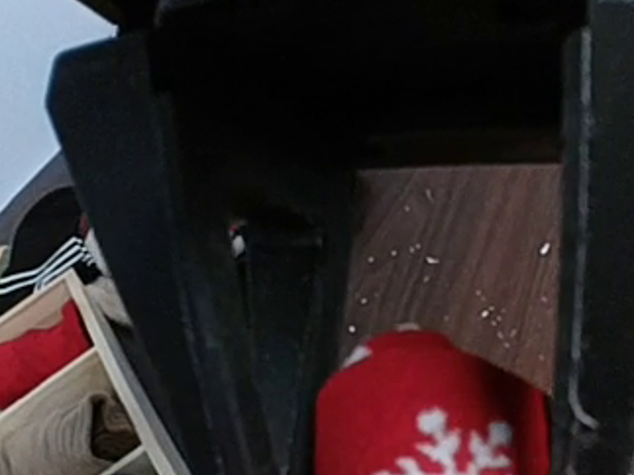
### The surface at x=448, y=238 closer than 0.2 meters to the lens? (Y/N)
N.

### What's the camera depth reading for the surface at x=322, y=187?
Roughly 0.118 meters.

### Depth estimate for the surface at x=350, y=32, please.
Roughly 0.079 meters.

### Assess if the surface at x=234, y=344 is at a larger distance from the camera than the surface at x=515, y=222. (Y/N)
N.

### Please identify which of the surface at x=0, y=256 and the surface at x=128, y=134 is nearest the camera.
The surface at x=128, y=134.

